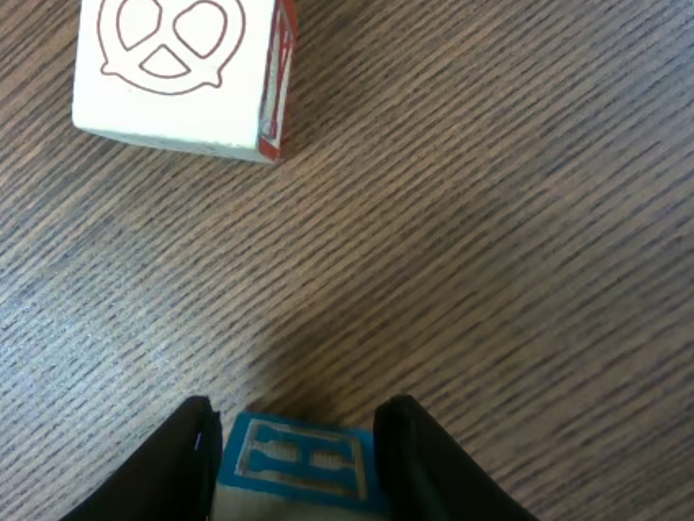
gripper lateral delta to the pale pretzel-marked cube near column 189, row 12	Left by 1.7 centimeters
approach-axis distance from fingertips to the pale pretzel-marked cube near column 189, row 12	1.7 centimeters
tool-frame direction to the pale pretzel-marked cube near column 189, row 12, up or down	Up
